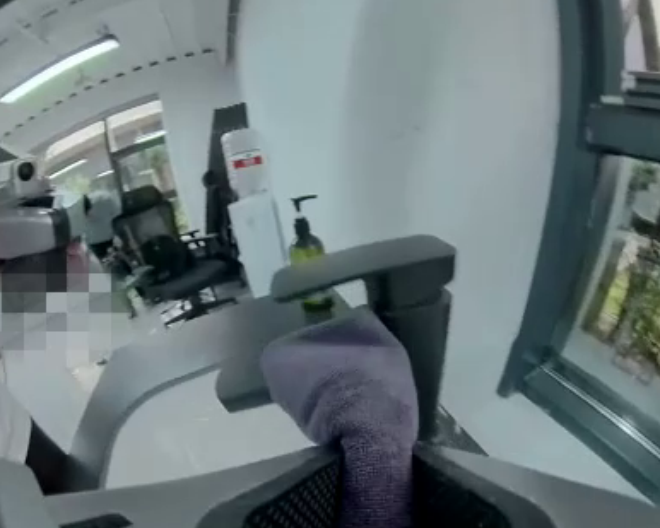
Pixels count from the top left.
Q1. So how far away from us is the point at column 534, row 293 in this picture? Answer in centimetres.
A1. I'd say 39.4cm.

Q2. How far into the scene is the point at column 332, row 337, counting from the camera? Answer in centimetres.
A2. I'd say 12.1cm.

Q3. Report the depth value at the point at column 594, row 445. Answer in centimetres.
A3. Depth: 29.2cm.

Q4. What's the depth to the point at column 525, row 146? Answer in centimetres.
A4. That's 30.8cm.

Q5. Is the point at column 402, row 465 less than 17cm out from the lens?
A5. Yes.

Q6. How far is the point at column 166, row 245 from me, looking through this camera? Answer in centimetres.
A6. About 188.9cm from the camera.

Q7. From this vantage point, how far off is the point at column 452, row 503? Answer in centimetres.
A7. Its depth is about 5.4cm.

